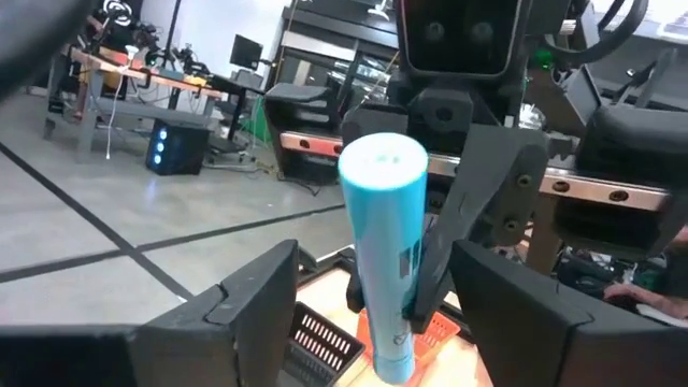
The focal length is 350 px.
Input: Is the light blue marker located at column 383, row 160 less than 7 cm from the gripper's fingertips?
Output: Yes
